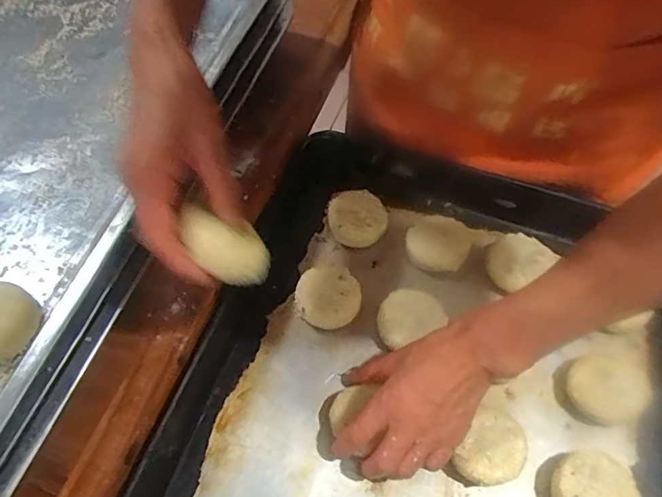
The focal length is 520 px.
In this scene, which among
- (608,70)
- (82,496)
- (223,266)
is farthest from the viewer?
(608,70)

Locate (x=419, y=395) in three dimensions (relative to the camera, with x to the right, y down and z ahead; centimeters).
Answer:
(6.4, 10.7, 37.7)

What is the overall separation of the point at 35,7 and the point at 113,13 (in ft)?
0.304

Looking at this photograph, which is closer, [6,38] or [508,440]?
[508,440]

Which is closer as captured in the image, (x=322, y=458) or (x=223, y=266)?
(x=223, y=266)

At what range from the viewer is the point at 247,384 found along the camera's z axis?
444 millimetres

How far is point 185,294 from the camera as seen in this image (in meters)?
0.426

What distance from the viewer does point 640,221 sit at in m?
0.314

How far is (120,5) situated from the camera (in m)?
0.540

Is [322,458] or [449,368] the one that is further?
[322,458]

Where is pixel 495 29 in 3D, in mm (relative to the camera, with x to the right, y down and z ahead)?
(140, -186, 462)

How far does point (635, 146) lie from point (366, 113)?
0.886 feet

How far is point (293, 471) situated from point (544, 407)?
22.5 cm

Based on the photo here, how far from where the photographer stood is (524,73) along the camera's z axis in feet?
1.568

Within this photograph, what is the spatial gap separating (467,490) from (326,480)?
0.373ft

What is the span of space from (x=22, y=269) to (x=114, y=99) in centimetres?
17.7

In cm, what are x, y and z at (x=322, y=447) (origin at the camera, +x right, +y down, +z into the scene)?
(-0.8, 16.6, 42.7)

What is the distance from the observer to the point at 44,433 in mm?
323

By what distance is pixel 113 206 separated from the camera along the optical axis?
409 millimetres

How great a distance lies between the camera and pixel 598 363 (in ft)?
1.480

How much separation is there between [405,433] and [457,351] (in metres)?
0.071

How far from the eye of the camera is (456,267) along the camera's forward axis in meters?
0.510

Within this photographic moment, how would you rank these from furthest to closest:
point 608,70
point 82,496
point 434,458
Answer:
point 608,70
point 434,458
point 82,496
